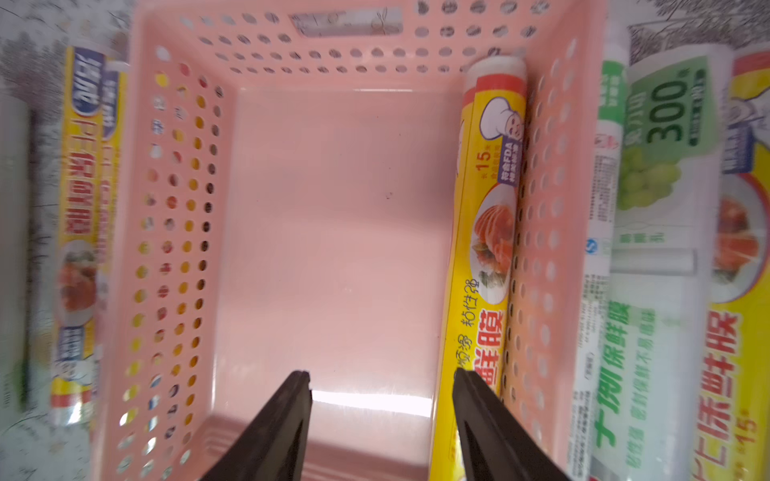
1. Based on the hand-eye camera, up or down to aim at the thicker white roll @ column 662, row 187?
up
2. Based on the hand-eye camera, up or down to aim at the slim white roll @ column 599, row 249?
up
3. Across and up/down, how far is the boxed roll @ column 483, row 249 from where the TCP is pointing? [cm]
right 6.2, then up 0.7
4. Robot, is the basket @ column 175, row 249 under 10 centimeters from your finger tips? True or false?
false
